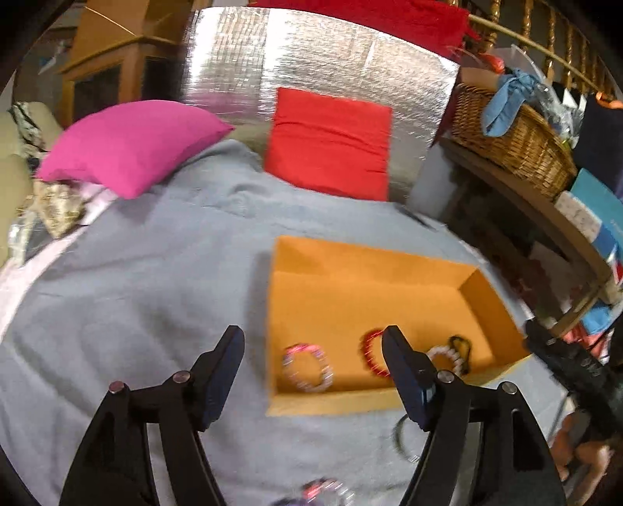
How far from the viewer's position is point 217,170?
0.45 metres

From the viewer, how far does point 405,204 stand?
992 mm

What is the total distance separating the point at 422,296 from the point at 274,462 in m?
0.32

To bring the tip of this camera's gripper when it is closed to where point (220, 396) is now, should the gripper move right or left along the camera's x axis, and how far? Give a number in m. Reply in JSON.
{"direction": "left", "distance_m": 0.033}

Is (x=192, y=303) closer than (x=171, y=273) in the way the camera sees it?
Yes

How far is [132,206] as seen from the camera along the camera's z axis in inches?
13.88

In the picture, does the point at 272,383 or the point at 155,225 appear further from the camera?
the point at 155,225

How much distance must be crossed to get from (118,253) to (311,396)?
0.35m

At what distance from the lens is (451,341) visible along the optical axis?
286mm

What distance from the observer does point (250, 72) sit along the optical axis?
601mm

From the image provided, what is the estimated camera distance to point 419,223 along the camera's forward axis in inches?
23.83

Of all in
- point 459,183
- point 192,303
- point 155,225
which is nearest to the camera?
point 192,303

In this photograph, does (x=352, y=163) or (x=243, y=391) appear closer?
(x=243, y=391)

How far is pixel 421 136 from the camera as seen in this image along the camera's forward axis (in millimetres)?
752

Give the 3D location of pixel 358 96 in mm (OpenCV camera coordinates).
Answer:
(168, -608, 682)

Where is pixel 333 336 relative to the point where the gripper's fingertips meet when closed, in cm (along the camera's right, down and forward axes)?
(2.6, 4.6, 14.1)

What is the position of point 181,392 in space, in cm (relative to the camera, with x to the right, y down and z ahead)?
(-4.2, 4.1, 6.2)

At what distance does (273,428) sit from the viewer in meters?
0.18

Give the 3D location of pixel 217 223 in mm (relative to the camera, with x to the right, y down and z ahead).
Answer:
(-165, -77, 391)

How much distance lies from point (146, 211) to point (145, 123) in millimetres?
174

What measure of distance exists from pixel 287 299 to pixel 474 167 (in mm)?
770

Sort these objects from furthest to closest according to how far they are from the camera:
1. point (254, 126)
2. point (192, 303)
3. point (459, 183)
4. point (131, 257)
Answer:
point (459, 183)
point (254, 126)
point (131, 257)
point (192, 303)

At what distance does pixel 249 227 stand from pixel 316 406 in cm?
32.1

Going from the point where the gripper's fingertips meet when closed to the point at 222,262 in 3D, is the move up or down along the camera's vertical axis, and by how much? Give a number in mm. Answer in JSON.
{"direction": "up", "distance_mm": 42}

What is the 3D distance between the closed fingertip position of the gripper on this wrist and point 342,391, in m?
0.13

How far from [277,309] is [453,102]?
36.73 inches

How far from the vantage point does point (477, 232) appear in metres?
0.86
